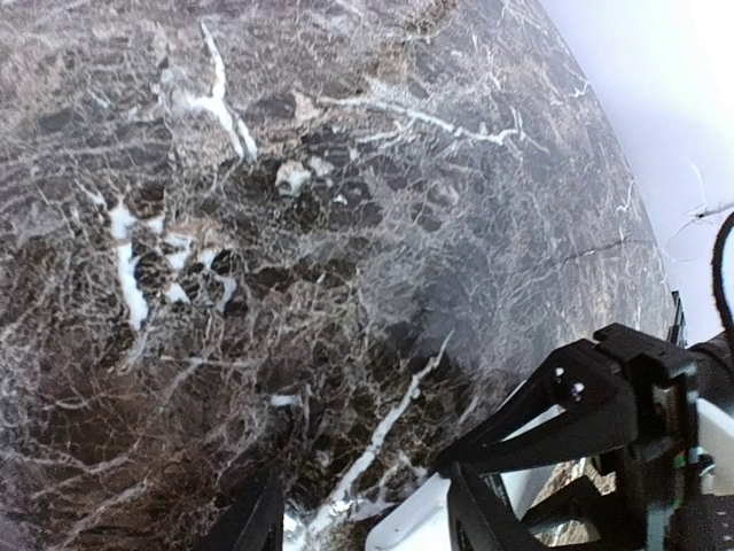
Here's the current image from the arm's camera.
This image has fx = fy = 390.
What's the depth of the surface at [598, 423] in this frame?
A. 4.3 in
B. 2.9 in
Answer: A
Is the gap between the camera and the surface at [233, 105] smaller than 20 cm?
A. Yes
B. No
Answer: A
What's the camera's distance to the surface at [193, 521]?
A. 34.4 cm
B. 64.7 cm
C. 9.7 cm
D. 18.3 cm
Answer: C
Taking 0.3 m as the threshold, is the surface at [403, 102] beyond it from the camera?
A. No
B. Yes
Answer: A
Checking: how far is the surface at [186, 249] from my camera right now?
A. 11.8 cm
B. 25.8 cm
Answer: A
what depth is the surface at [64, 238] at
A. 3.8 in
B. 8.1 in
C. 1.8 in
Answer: A
